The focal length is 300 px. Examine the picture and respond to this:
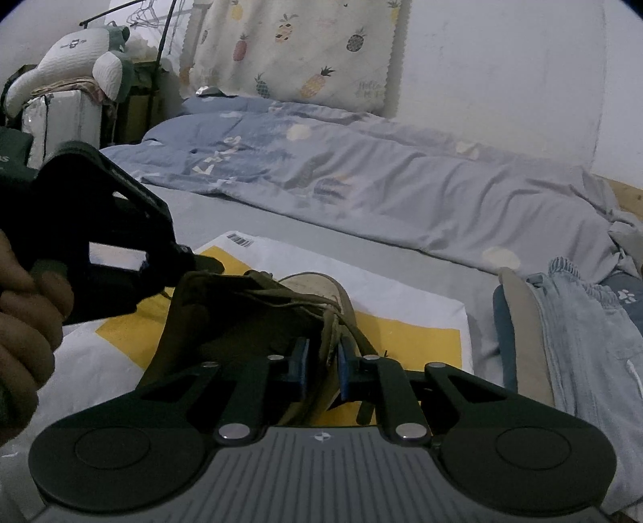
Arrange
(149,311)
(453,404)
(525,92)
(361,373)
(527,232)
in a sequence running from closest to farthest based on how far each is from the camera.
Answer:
1. (453,404)
2. (361,373)
3. (149,311)
4. (527,232)
5. (525,92)

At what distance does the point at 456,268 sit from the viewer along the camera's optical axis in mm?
544

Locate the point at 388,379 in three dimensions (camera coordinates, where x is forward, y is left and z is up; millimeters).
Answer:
(78, -19, -30)

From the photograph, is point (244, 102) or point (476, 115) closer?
point (476, 115)

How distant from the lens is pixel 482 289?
0.49 metres

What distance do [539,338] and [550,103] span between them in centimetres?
129.6

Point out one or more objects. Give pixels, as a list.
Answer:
- shoe [257,322]

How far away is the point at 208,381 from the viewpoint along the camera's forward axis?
7.3cm

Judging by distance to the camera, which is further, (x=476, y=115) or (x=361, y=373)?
(x=476, y=115)

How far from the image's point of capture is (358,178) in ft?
2.53

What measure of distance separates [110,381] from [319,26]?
1466 millimetres

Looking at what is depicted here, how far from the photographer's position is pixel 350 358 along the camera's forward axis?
0.10 metres

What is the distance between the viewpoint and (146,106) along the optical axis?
1.21 metres

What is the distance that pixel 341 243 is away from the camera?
1.753ft

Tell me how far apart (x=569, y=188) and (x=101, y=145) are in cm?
195.7

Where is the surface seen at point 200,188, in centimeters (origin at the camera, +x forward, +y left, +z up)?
(64.3, 28.2, 19.4)

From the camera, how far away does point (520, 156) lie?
35.64 inches

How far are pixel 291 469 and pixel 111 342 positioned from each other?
0.790 ft
